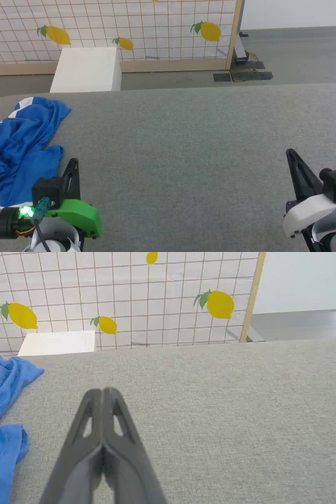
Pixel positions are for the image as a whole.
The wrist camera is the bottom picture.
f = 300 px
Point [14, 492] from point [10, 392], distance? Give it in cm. 11.6 centimetres
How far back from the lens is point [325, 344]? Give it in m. 0.464 metres
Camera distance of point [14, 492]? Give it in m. 0.220 metres
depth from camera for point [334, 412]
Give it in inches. 13.0 inches
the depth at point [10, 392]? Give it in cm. 29.3 centimetres
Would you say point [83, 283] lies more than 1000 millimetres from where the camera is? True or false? false
